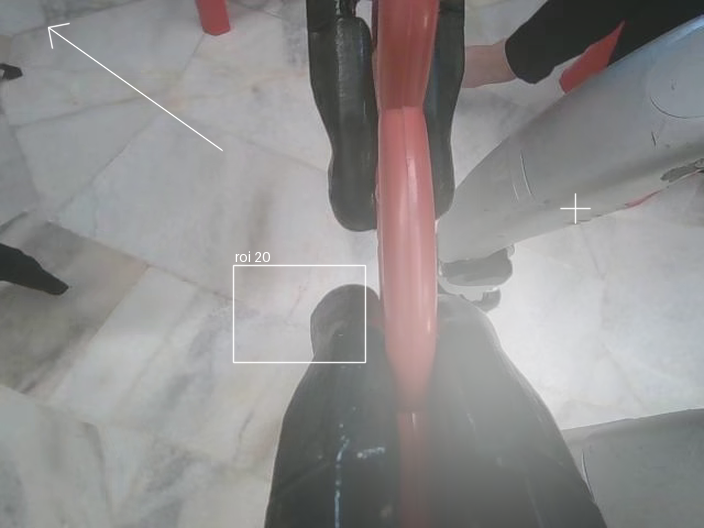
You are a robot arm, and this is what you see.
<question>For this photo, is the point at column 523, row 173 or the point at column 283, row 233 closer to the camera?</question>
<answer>The point at column 523, row 173</answer>
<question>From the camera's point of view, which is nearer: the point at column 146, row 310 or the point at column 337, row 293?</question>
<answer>The point at column 337, row 293</answer>
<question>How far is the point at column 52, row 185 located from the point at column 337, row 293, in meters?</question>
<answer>Roughly 1.073 metres</answer>
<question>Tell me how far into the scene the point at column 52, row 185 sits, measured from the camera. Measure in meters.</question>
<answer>Roughly 0.938 metres</answer>
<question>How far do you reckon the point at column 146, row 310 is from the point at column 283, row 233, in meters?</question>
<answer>Roughly 0.308 metres</answer>
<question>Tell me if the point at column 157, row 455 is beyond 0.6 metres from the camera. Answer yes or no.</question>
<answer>Yes</answer>
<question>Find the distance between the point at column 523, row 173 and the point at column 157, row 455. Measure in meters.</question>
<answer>Roughly 0.802 metres</answer>
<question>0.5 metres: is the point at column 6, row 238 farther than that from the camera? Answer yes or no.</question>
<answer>Yes</answer>
